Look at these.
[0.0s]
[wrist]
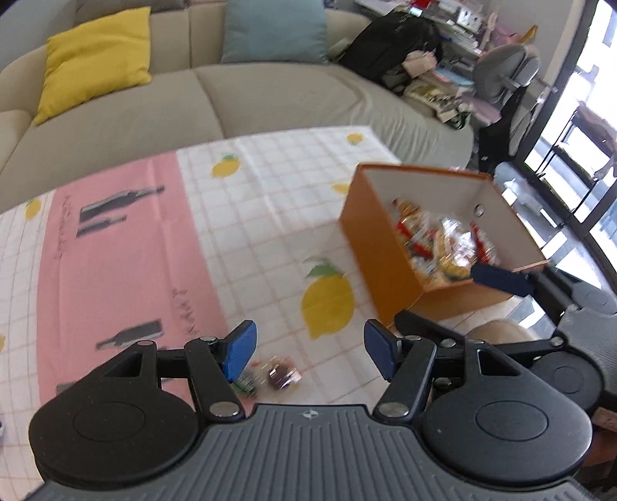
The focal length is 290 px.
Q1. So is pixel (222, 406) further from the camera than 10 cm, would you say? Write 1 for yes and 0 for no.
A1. 0

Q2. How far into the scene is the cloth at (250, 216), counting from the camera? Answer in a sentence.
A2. It's about 45.3 cm away.

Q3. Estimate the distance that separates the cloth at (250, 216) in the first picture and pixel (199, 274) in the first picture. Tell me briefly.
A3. Roughly 13.1 cm.

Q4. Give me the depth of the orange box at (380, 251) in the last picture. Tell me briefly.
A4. Roughly 36.2 cm.

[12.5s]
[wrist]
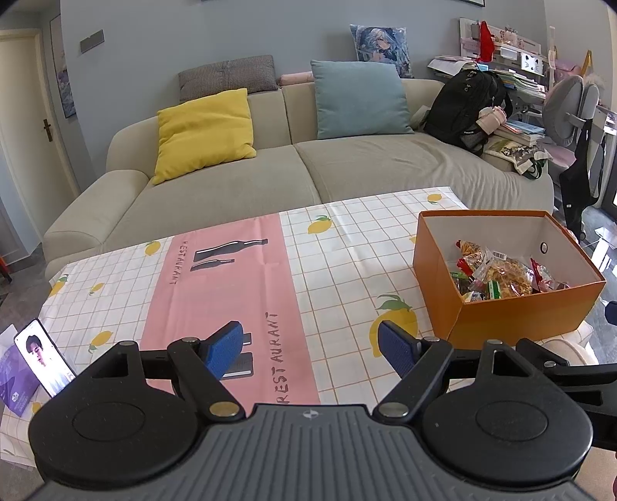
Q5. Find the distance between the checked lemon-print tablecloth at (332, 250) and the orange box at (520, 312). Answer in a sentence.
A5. I get 38.1 cm.

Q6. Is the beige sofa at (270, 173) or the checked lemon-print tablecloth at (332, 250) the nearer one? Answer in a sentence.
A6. The checked lemon-print tablecloth is the nearer one.

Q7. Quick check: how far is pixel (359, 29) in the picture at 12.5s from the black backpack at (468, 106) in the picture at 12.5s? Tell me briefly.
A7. About 71.5 cm apart.

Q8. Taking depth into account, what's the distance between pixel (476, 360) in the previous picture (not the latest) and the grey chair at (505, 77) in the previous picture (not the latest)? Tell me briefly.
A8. Just about 147.0 cm.

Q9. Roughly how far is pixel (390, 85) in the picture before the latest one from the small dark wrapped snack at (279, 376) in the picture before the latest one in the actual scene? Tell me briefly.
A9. Roughly 112.4 cm.

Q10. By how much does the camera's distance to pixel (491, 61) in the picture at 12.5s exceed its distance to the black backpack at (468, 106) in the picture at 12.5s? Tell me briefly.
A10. Roughly 21.8 cm.

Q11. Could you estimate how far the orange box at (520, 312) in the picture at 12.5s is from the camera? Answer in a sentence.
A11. It's 30.4 cm away.

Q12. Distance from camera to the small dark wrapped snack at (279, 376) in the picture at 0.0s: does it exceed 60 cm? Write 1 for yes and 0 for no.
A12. 0

